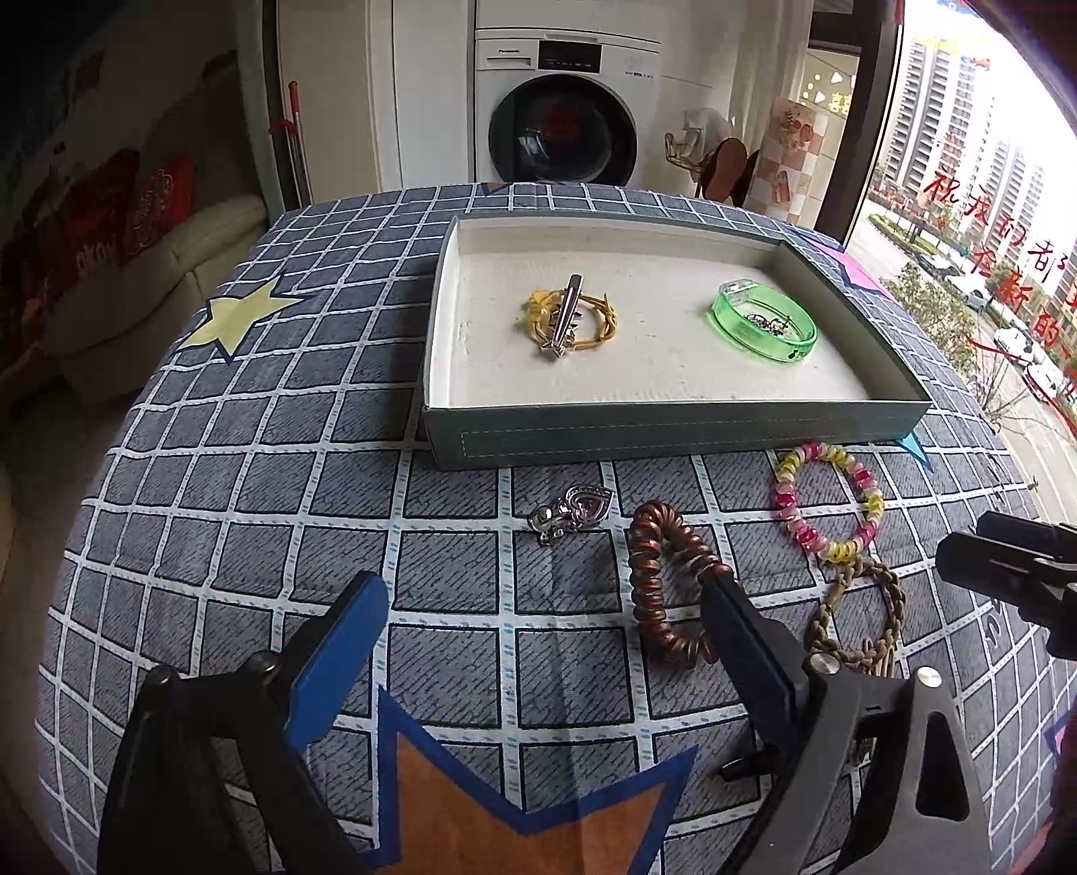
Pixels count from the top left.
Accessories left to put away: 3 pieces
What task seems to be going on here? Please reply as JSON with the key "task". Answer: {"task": "sorting small accessories on a table, perhaps into or out of a shallow box"}
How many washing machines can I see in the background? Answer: There is one washing machine.
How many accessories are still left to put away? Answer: There are 3 pieces left to put away.
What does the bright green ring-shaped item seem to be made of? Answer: It seems to be made of clear green plastic.
What gripper opening do I need for the silver heart charm at column 573, row 515? Answer in metres. Answer: Approx. 0.016 m
What's the spatial distance between the silver clip at column 569, row 316 and the silver heart charm at column 573, row 515? Answer in metres. Answer: Approx. 0.118 m
